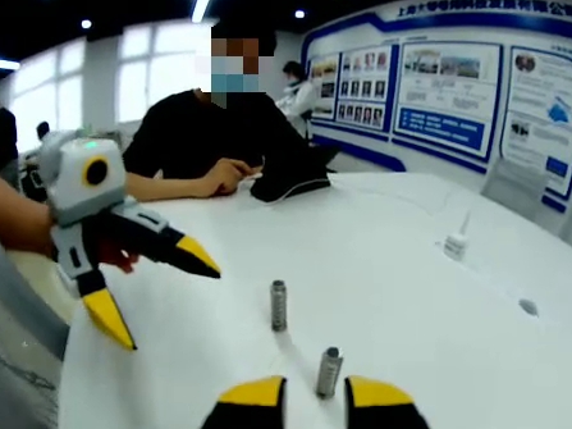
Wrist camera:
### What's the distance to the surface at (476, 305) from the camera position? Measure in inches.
11.0 inches

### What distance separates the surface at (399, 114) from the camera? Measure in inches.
99.5 inches

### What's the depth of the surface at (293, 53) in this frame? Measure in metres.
4.266 metres

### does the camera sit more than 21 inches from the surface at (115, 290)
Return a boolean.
false

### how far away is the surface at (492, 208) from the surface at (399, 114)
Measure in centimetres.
215.4 centimetres

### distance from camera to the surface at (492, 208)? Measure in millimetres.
706 millimetres

